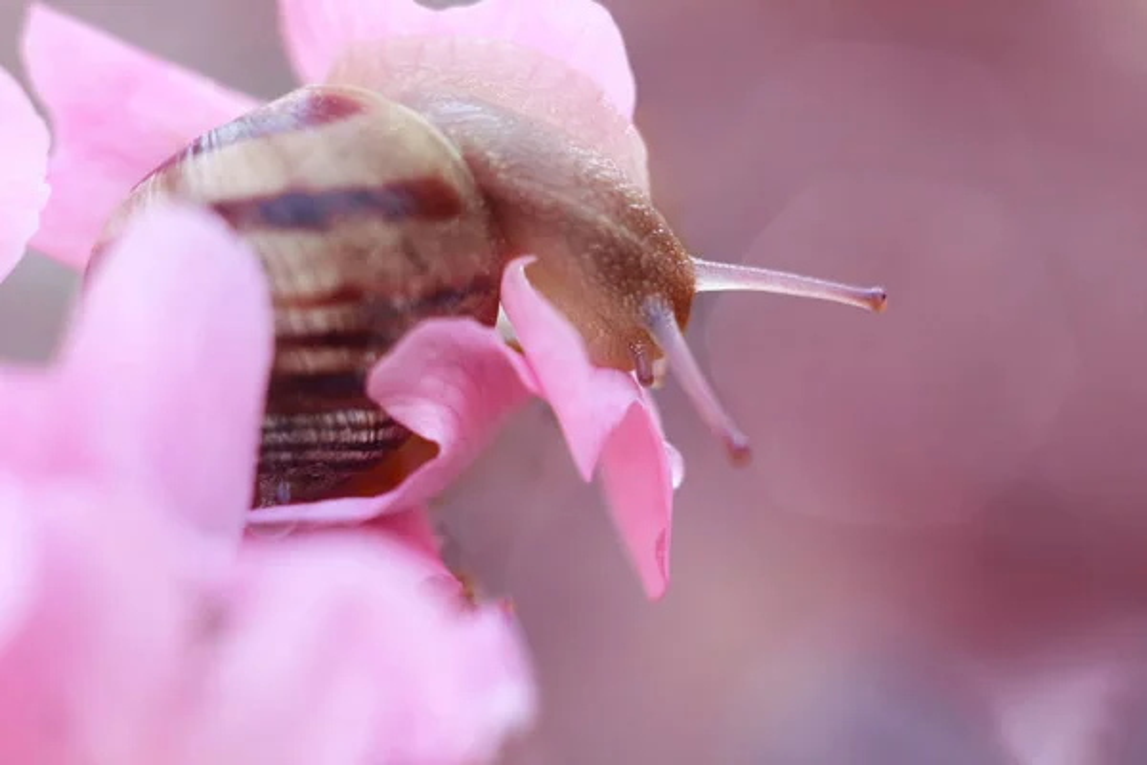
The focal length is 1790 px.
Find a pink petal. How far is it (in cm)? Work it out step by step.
Position in the image: (599, 427)
Edge pixels: (515, 262), (664, 588)
Size in pixels = √((664 − 515)² + (588 − 262)²) = 358 px
True size ≈ 1.6 cm
Distance from the camera = focal length × true size ÷ size in pixels = 1790 × 1.6 ÷ 358 = 8.0 cm
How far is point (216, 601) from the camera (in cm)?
6.0
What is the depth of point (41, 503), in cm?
5.8
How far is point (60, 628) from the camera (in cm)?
5.8
